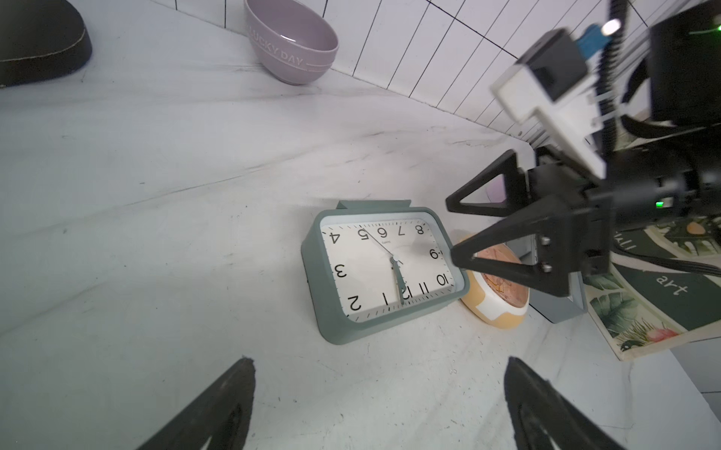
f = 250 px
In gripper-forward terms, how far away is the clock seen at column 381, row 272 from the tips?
~4.5 inches
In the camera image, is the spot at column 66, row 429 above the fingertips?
no
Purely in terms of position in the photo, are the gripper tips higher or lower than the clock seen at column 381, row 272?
lower
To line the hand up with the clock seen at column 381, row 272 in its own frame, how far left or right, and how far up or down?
right 0.3 inches / down 1.7 inches
